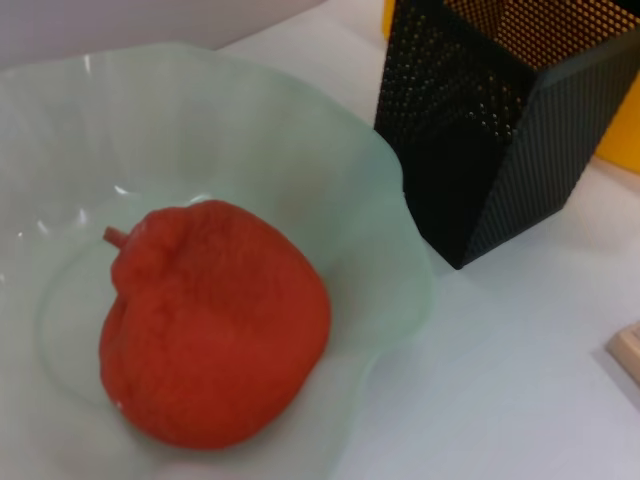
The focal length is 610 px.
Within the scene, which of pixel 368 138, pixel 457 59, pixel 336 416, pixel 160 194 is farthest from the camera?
pixel 160 194

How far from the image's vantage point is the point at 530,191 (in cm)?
27.1

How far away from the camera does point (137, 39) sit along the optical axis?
34.7cm

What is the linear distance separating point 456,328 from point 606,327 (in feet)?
0.22

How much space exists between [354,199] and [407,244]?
42 mm

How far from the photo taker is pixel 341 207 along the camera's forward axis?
0.27 meters

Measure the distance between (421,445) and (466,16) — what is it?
0.19 metres

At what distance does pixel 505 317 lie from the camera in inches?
10.98

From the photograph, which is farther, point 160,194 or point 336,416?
point 160,194

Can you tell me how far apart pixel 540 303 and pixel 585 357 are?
3.0cm

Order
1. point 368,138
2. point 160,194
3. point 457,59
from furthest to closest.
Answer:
1. point 160,194
2. point 368,138
3. point 457,59

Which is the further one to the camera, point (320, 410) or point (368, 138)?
point (368, 138)

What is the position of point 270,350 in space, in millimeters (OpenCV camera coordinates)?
(-14, 36, 202)

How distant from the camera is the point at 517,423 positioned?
24.8 cm

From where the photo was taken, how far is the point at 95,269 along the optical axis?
0.932 feet

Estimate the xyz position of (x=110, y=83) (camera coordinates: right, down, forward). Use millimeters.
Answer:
(-93, -74, 283)

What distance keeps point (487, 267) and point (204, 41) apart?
0.729 ft

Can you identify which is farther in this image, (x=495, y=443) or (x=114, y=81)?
(x=114, y=81)

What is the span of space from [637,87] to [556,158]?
71 millimetres

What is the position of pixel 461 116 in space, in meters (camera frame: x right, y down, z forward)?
(0.058, -0.050, 0.241)

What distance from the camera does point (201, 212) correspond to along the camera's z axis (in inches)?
8.69

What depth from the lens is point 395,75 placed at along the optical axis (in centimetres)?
26.5

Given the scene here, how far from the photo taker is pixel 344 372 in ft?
0.68
